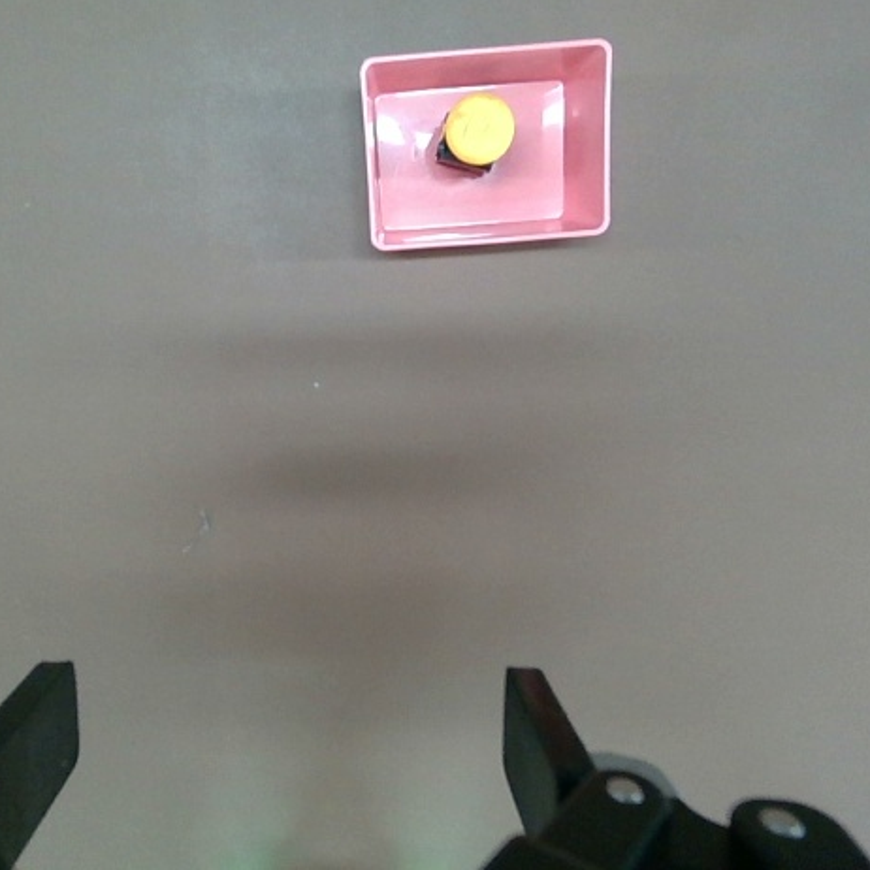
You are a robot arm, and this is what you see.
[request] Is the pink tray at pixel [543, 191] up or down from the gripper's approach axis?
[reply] Up.
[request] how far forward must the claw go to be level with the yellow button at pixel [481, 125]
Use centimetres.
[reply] 27.0 centimetres.
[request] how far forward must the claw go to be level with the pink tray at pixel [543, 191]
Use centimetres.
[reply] 35.5 centimetres.
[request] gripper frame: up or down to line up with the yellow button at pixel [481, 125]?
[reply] Up.
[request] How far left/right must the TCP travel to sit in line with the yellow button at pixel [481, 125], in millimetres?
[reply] Right by 90 millimetres.
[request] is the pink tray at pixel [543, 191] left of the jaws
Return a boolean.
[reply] False
